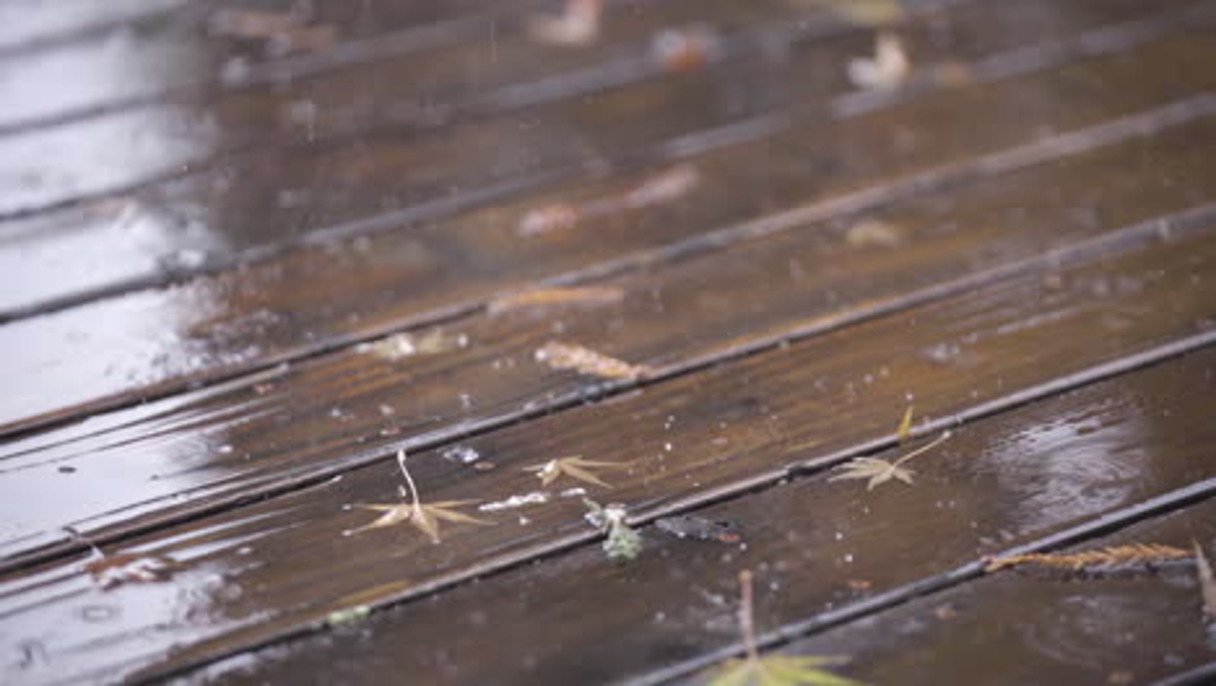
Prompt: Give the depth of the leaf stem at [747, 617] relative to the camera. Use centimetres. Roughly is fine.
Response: 83

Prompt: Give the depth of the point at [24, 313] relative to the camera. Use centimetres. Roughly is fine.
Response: 106

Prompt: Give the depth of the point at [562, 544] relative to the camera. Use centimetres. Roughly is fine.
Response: 87

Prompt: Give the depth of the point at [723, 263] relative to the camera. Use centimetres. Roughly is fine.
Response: 108

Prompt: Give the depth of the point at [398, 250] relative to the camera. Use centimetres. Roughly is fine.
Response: 111

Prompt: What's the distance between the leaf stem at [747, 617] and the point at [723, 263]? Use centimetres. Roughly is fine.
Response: 28

